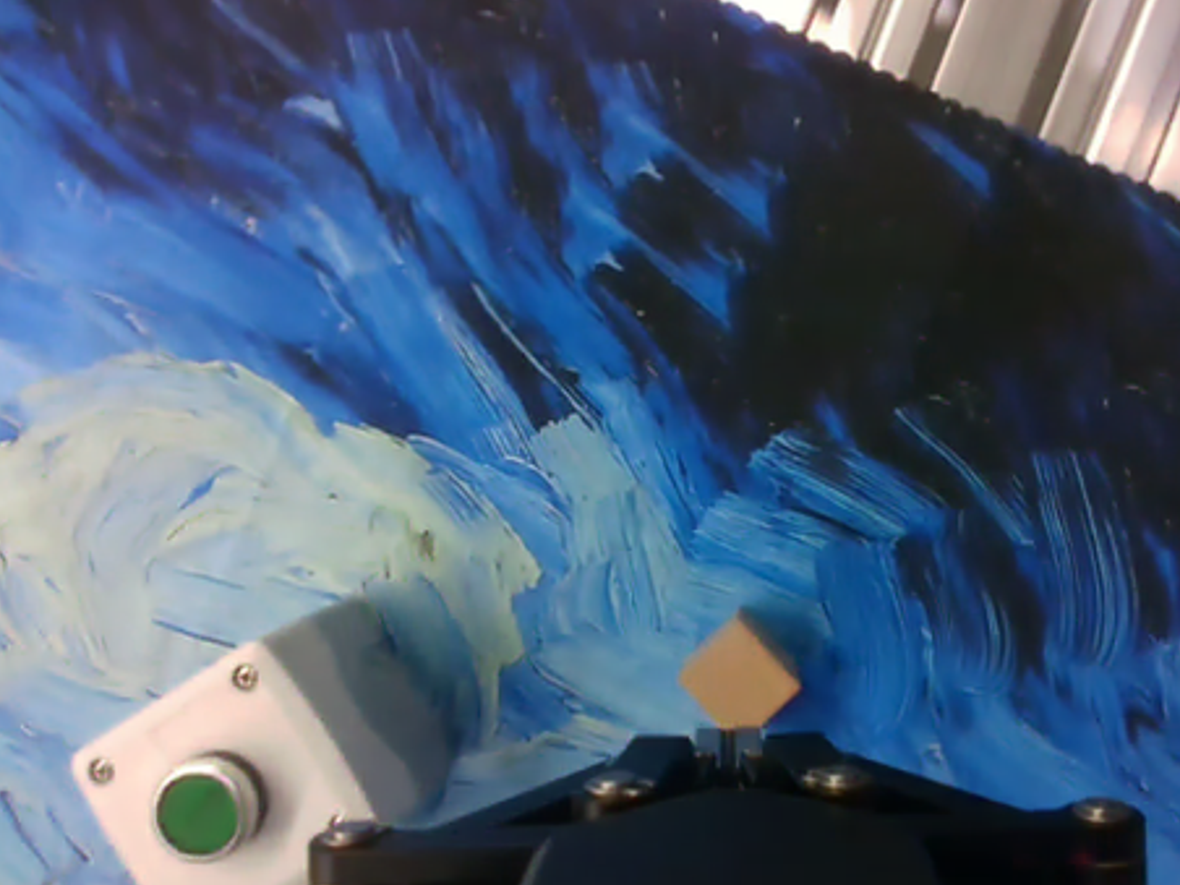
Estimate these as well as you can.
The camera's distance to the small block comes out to 38.3 cm.
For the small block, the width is 3.1 cm.
